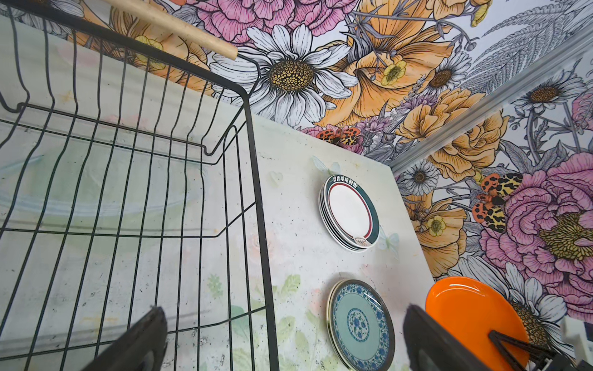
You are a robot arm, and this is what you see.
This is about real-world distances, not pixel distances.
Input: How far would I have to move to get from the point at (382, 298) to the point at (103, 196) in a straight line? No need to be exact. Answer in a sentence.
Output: The distance separating the point at (382, 298) and the point at (103, 196) is roughly 58 cm.
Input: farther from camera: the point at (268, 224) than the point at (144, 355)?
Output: Yes.
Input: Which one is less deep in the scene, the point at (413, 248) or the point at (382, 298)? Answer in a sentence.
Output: From the camera's viewpoint, the closer of the point at (413, 248) and the point at (382, 298) is the point at (382, 298).
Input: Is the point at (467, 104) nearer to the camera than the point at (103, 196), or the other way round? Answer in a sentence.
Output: Checking the point at (103, 196) against the point at (467, 104), the one with less depth is the point at (103, 196).
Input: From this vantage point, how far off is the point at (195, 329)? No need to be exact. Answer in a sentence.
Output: The camera sees the point at (195, 329) at a depth of 32 cm.
